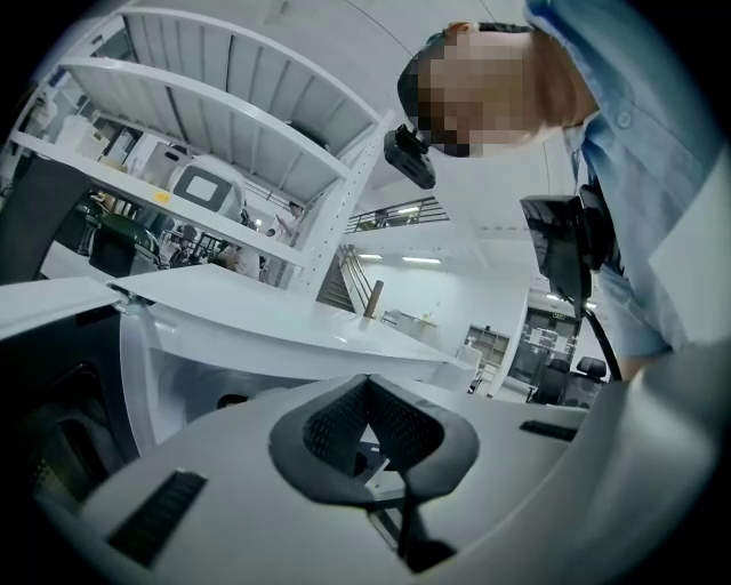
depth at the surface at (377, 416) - 91 millimetres
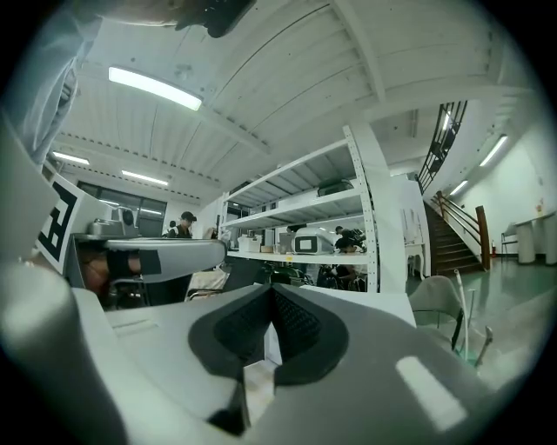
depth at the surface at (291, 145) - 2006 millimetres
